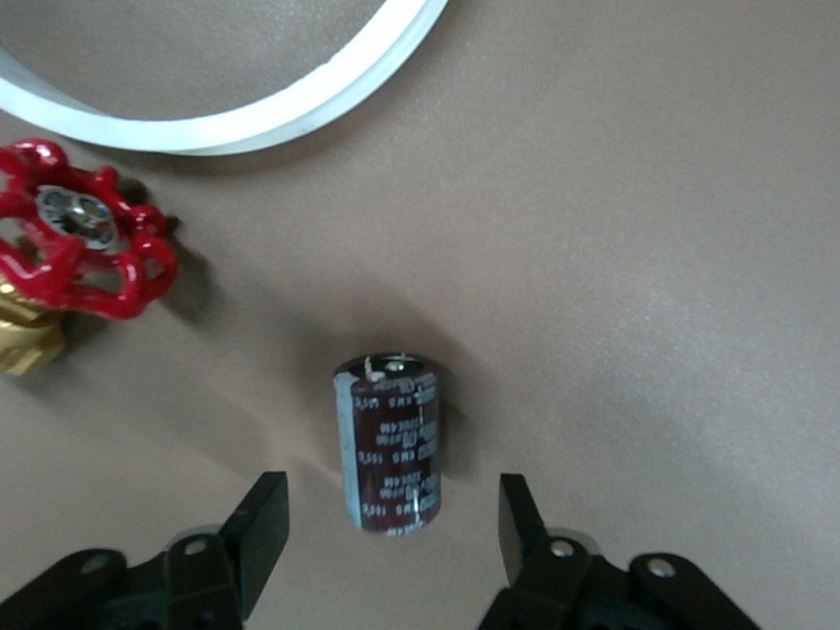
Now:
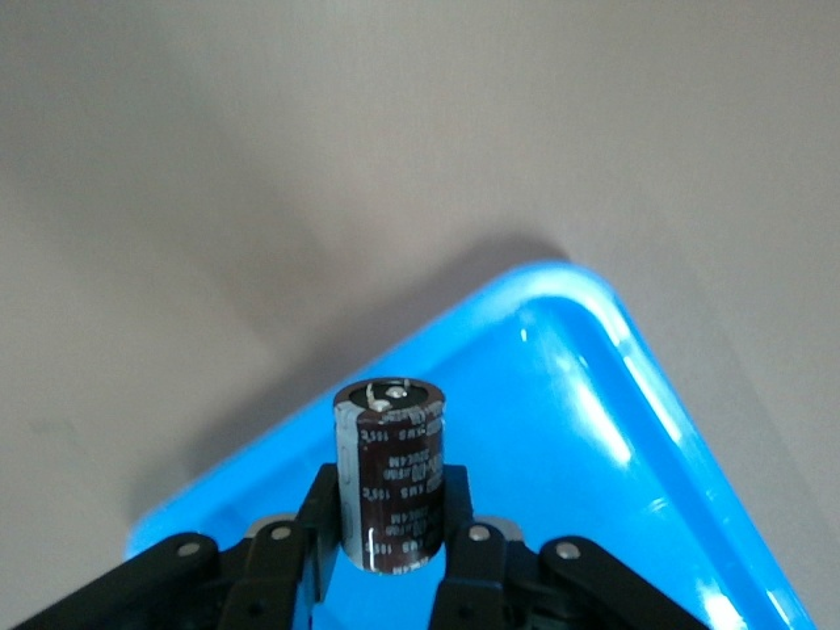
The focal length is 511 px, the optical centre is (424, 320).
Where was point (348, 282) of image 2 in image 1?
out of view
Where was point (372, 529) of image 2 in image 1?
moved
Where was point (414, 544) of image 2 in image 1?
moved
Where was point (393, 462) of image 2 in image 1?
moved
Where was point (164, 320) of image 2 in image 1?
out of view
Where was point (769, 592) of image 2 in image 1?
out of view
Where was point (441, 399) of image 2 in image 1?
moved
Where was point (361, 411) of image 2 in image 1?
moved
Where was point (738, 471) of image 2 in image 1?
out of view
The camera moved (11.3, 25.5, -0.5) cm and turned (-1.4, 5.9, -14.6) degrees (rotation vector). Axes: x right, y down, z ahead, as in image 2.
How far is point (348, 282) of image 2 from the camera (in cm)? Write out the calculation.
Match in image 1: out of view, so can't triangulate
Estimated depth ≈ 23.4 cm
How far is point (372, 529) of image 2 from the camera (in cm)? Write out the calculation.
Match in image 1: it moved, so can't triangulate
Estimated depth ≈ 13.1 cm
